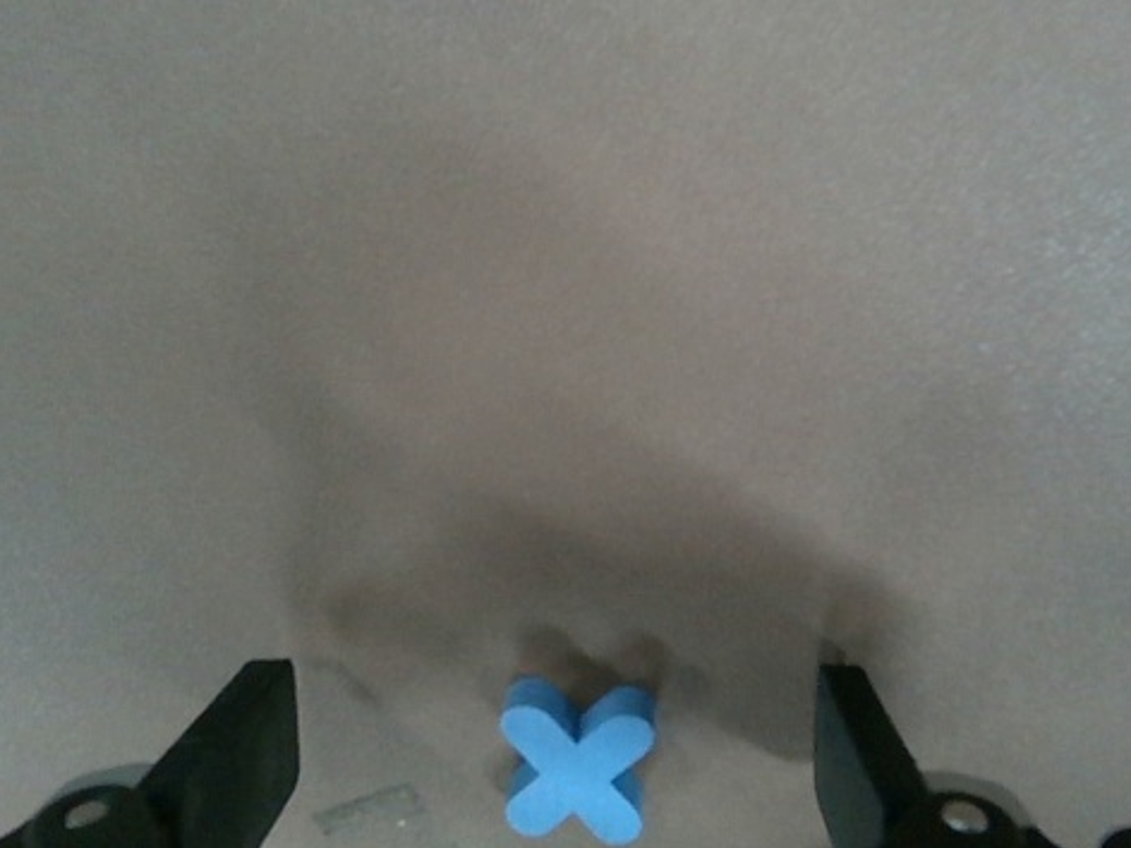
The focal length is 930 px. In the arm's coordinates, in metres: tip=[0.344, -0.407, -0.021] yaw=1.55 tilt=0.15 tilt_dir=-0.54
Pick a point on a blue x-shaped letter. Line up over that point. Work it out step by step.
Blue x-shaped letter: pixel (576, 762)
Going straight down, the gripper lands at: (555, 720)
Gap right in the image ≈ 0.006 m
Gap up in the image ≈ 0.005 m (measured parallel to the ground, though from here the point appears below the landing spot)
Image right, in the arm's axes = (cos(yaw), sin(yaw)) = (cos(1.55), sin(1.55)) = (0.021, 1.000)
Image up, in the arm's axes = (-sin(yaw), cos(yaw)) = (-1.000, 0.021)
Move = gap right × image right + gap up × image up = 0.006 × (0.021, 1.000) + 0.005 × (-1.000, 0.021) = (-0.005, 0.006) m
New position = tip + move = (0.344, -0.407) + (-0.005, 0.006) = (0.339, -0.401) m
Length of the move = √((-0.005)² + 0.006²) = 0.008 m
Lined up already (within 0.02 m)? 0.008 < 0.02, so yes
